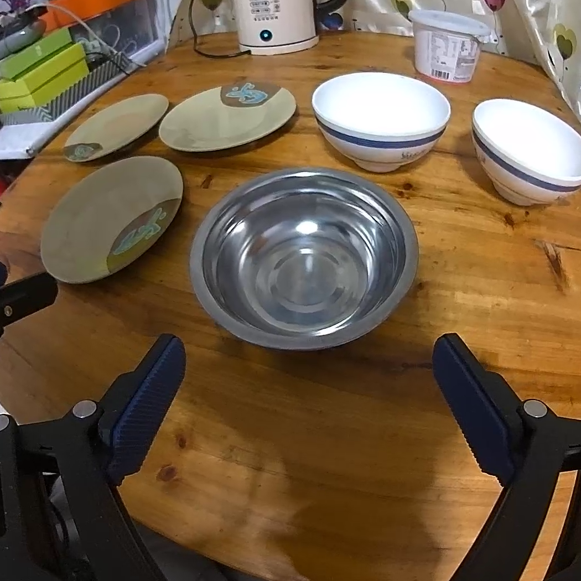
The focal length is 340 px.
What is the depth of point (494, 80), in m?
0.426
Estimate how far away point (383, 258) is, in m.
0.202
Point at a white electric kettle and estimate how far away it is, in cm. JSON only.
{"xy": [278, 11], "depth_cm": 44.9}
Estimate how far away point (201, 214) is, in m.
0.268
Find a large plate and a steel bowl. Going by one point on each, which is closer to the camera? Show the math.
Large plate: pixel (114, 213), depth ≈ 27.4 cm
Steel bowl: pixel (302, 258), depth ≈ 23.0 cm
Depths: 23.0 < 27.4
Closer to the camera: steel bowl
